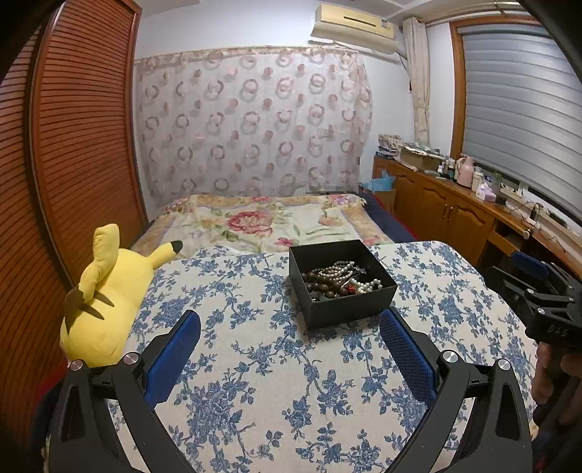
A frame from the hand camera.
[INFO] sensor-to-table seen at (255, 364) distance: 242 millimeters
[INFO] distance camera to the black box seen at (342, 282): 342 millimeters
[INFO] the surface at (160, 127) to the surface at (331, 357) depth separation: 1360 millimeters
